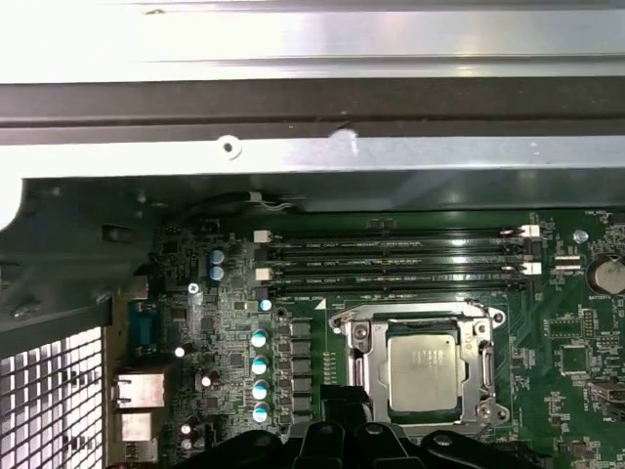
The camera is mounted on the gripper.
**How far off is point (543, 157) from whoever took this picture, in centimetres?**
7.8

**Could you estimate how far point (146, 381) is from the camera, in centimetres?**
19.1

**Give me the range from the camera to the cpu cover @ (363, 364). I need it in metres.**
0.217

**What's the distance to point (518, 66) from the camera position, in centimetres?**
7.7

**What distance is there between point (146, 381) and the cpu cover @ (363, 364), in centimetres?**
11.4

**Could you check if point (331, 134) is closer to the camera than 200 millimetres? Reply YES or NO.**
YES

